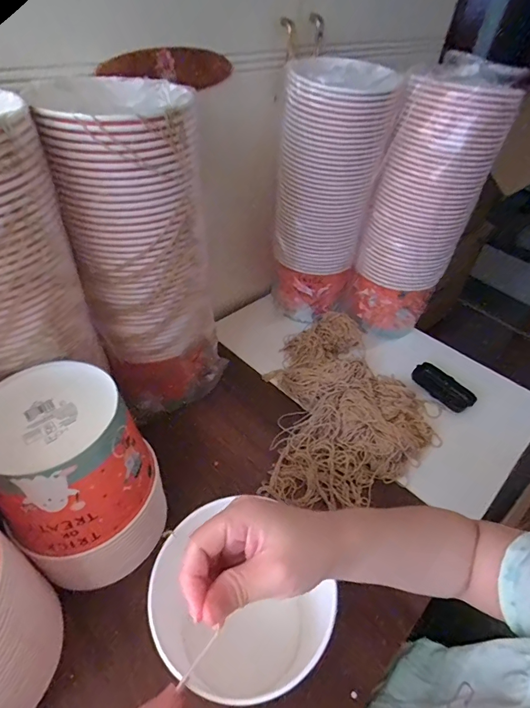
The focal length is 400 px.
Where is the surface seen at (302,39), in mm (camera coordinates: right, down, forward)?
(54, -459, 580)

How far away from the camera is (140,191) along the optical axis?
391 mm

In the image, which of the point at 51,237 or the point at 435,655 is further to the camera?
the point at 435,655

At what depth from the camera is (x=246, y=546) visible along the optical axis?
0.778 ft

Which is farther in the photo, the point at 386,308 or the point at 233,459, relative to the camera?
the point at 386,308

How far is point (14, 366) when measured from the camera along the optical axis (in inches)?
15.67

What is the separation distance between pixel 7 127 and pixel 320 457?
1.679 ft

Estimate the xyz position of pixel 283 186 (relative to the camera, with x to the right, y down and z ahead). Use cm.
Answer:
(3.2, -28.8, 68.2)

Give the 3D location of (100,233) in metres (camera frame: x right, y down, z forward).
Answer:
(-0.172, -0.125, 0.414)

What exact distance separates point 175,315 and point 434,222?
0.435 m

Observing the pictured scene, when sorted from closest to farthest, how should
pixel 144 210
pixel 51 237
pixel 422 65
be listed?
1. pixel 51 237
2. pixel 144 210
3. pixel 422 65

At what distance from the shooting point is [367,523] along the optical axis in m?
0.309

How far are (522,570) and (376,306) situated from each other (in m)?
0.530

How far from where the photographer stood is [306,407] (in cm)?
67.3

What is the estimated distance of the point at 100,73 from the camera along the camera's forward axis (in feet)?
1.490

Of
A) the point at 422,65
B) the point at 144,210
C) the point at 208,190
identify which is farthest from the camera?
the point at 208,190

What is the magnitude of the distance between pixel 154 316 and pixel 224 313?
1.306 feet

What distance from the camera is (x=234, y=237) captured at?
794mm

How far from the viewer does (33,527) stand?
1.217 feet

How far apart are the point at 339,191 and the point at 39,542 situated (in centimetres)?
62.7

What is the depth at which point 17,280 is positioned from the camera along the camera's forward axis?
0.354m

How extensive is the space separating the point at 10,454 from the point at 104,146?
0.924 feet
